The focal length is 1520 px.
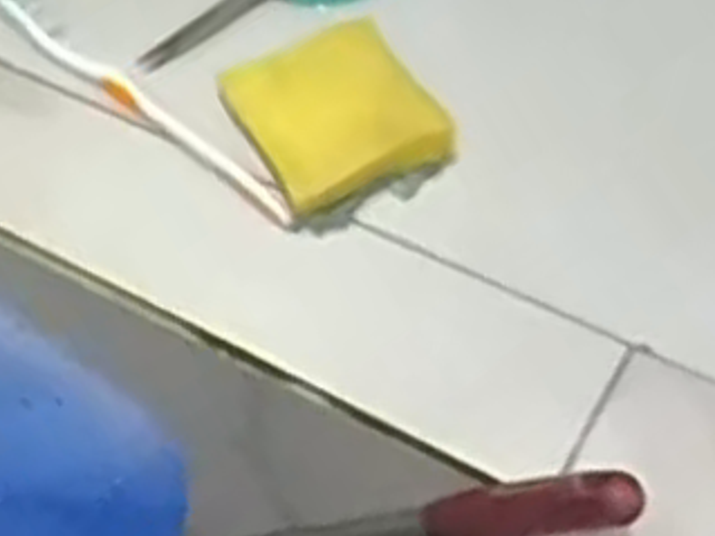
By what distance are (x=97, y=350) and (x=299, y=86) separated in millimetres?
134

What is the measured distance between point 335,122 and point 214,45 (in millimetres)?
80

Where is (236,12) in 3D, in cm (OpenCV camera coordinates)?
(-5.3, -11.2, 66.6)

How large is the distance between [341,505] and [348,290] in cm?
8.6

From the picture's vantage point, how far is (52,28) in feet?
2.139

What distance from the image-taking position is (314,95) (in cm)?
60.4

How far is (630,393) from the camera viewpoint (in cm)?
55.4

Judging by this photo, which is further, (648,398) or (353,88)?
(353,88)

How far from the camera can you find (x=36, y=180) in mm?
623

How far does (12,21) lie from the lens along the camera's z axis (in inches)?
25.88

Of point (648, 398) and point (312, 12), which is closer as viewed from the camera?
point (648, 398)

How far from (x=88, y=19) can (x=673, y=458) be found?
1.031 ft

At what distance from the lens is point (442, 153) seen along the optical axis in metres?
0.611

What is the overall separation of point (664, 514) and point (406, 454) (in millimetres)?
97

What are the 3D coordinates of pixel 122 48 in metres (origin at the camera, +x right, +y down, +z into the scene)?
(-0.101, -0.095, 0.653)

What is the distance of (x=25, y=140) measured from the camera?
630 mm

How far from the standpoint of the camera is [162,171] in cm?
61.8

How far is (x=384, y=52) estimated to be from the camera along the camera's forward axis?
2.033ft

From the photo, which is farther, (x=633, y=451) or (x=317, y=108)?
(x=317, y=108)

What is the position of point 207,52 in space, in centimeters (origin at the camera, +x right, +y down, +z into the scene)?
(-6.4, -9.1, 64.5)

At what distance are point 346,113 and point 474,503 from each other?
0.165 m
